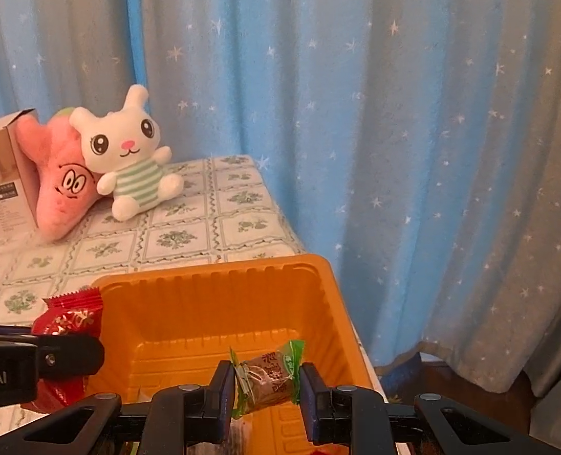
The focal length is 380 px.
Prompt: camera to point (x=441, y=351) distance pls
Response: 114.2 cm

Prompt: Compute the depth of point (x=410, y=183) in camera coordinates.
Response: 78.6 cm

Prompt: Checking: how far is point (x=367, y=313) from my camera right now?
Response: 98.9 cm

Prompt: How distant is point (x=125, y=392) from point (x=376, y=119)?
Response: 66.8 cm

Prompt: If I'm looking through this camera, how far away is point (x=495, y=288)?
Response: 94.9 cm

